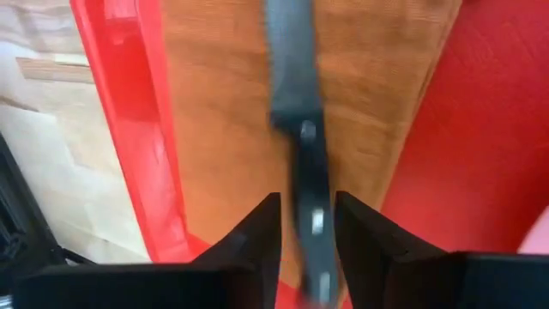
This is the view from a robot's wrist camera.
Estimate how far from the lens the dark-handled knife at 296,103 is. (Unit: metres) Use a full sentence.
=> In this image, the depth of the dark-handled knife at 296,103 is roughly 0.11 metres.
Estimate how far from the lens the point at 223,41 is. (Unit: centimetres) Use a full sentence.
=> The point at 223,41 appears at a camera distance of 12 centimetres.
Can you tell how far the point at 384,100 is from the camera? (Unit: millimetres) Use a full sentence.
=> The distance from the camera to the point at 384,100 is 98 millimetres.
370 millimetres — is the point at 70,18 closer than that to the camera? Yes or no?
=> Yes
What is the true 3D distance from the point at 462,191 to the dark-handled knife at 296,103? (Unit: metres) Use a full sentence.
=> Taking depth into account, the point at 462,191 and the dark-handled knife at 296,103 are 0.08 metres apart.
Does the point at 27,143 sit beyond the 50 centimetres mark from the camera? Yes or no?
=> No
